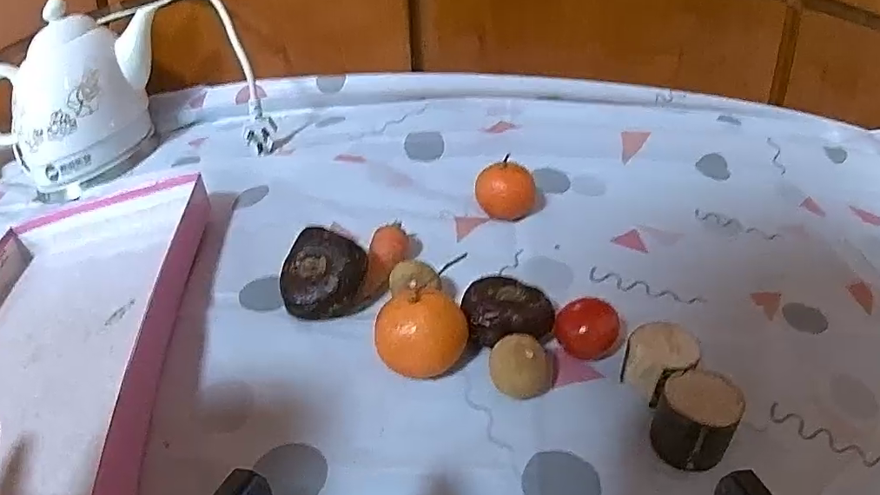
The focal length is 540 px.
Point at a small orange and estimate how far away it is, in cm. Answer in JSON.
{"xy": [505, 191], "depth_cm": 32.9}
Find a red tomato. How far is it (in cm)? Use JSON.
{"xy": [587, 324], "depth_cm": 24.0}
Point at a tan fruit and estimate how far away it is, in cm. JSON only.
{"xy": [519, 367], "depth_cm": 21.8}
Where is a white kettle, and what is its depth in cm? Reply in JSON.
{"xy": [80, 121], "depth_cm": 36.0}
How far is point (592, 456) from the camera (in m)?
0.21
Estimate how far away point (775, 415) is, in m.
0.22
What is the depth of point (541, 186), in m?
0.38
